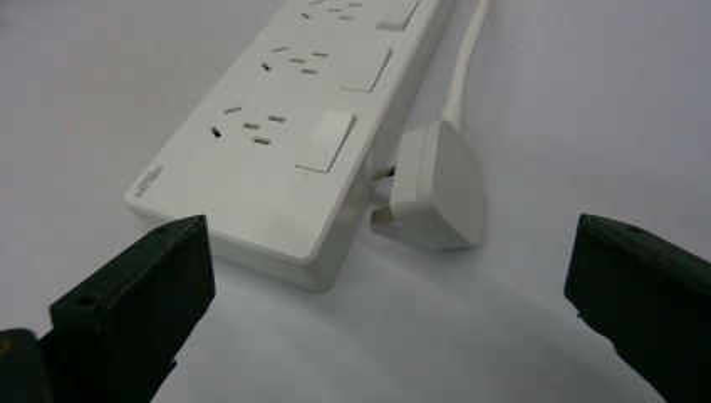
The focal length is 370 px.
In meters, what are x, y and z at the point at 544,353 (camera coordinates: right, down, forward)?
(0.058, 0.046, 0.110)

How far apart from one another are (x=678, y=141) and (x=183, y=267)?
18.2 cm

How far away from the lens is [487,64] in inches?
7.42

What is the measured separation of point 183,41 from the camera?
0.253 meters

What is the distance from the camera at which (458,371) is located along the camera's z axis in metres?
0.111

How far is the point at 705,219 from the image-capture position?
0.126m

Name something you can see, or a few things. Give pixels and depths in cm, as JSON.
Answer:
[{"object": "white plug", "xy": [436, 187], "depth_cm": 10.9}]

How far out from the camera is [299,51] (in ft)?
0.582

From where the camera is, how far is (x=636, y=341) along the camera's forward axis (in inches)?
2.71

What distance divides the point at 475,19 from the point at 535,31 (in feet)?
0.191

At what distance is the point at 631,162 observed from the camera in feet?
0.468

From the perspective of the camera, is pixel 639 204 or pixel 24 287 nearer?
pixel 639 204

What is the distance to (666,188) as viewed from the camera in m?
0.134

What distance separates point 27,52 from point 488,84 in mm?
339

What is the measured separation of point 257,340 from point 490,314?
7.9 cm

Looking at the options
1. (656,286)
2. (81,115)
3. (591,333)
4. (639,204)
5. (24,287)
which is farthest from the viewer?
(81,115)

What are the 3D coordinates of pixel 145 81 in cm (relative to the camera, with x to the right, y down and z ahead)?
(-13.4, -7.6, 23.1)

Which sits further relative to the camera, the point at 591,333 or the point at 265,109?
the point at 265,109
